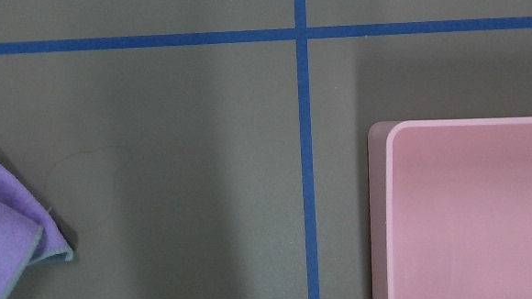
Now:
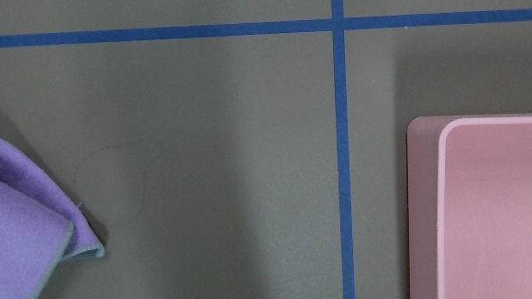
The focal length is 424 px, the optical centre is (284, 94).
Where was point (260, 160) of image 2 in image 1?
[226, 164]
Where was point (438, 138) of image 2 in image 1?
[386, 141]
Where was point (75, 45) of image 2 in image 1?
[47, 54]
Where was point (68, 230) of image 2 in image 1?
[37, 234]
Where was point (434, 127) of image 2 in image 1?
[384, 130]
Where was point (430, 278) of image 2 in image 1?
[383, 275]
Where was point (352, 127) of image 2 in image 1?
[315, 133]
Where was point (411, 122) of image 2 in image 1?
[370, 128]
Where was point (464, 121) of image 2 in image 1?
[408, 124]
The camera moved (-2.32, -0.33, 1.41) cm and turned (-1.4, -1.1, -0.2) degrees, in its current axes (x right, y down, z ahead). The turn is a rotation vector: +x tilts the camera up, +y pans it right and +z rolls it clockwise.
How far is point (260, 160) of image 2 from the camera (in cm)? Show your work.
Same point in image 1: (226, 164)
Lens distortion: small
With the camera's turn undone = (226, 164) rotated by (1.4, 1.1, 0.2) degrees = (234, 153)
Disparity in x = 234 - 260 = -26 px
Pixels from centre = 234 - 284 = -50 px
Depth = (focal length * move right - pixels from centre * move ahead) / disparity = (424 * (-2.32) - (-50) * 1.41) / (-26) = (-983.68 - (-70.5)) / (-26) = -913.18 / (-26) = 35.1 cm
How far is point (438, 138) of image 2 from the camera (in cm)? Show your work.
Same point in image 1: (386, 141)
Lens distortion: small
With the camera's turn undone = (386, 141) rotated by (1.4, 1.1, 0.2) degrees = (394, 131)
Disparity in x = 394 - 438 = -44 px
Pixels from centre = 394 - 284 = 110 px
Depth = (focal length * move right - pixels from centre * move ahead) / disparity = (424 * (-2.32) - 110 * 1.41) / (-44) = (-983.68 - 155.1) / (-44) = -1138.78 / (-44) = 25.9 cm
